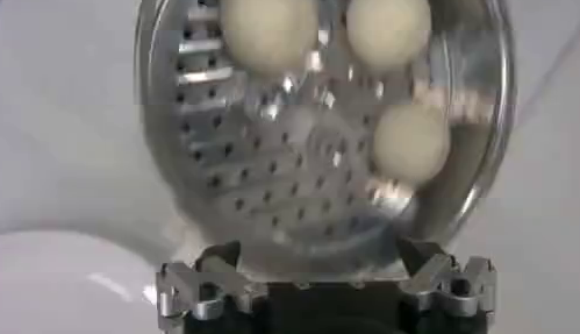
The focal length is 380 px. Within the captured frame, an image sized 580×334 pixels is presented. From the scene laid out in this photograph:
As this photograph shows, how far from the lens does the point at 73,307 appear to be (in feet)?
1.357

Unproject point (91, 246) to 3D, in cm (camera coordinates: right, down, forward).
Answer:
(-20.4, 8.1, 39.6)

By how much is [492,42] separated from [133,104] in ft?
1.189

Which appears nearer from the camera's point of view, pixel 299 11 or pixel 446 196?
pixel 299 11

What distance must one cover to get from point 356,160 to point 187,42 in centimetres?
17.4

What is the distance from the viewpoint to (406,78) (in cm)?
35.4

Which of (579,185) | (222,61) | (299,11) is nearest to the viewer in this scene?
(299,11)

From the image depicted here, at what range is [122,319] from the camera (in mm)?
428

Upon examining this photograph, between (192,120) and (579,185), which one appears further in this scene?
(579,185)

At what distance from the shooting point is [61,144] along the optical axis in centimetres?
40.2

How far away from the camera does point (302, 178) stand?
0.331 m

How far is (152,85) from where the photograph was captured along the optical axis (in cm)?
27.7

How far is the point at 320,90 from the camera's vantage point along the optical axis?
32.6cm

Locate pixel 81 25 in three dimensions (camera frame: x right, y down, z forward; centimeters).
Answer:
(-21.8, -14.9, 39.8)

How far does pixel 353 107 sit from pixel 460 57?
11.4cm

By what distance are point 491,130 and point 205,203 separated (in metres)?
0.246

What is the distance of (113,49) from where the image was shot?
409 millimetres

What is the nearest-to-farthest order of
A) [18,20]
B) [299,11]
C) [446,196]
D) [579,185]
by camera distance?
[299,11], [446,196], [18,20], [579,185]

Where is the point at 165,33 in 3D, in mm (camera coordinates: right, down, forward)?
(-91, -98, 277)

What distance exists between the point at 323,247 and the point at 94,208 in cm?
25.4

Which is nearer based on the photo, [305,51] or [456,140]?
[305,51]

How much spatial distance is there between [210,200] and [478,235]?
0.464 metres

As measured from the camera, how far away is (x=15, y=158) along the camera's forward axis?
0.390 meters
